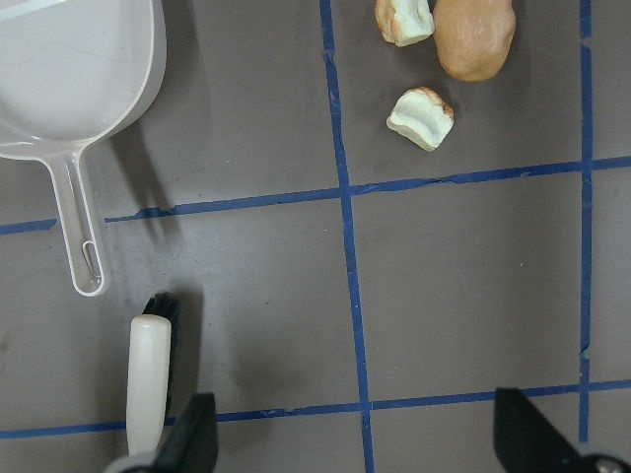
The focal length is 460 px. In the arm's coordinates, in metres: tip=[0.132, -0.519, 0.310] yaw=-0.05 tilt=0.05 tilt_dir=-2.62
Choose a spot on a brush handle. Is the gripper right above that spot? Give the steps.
Brush handle: pixel (150, 339)
Spot straight below the gripper: (342, 251)
Offset right in the image ≈ -0.183 m
Offset up in the image ≈ -0.075 m
Image right, in the arm's axes = (cos(yaw), sin(yaw)) = (cos(-0.05), sin(-0.05)) = (0.999, -0.050)
Image up, in the arm's axes = (-sin(yaw), cos(yaw)) = (0.050, 0.999)
Move = offset right × image right + offset up × image up = -0.183 × (0.999, -0.050) + (-0.075) × (0.050, 0.999) = (-0.187, -0.066) m
New position = tip + move = (0.132, -0.519) + (-0.187, -0.066) = (-0.055, -0.585) m
Length of the move = √((-0.187)² + (-0.066)²) = 0.198 m
Lined up (within 0.02 m)? 0.198 ≥ 0.02, so no
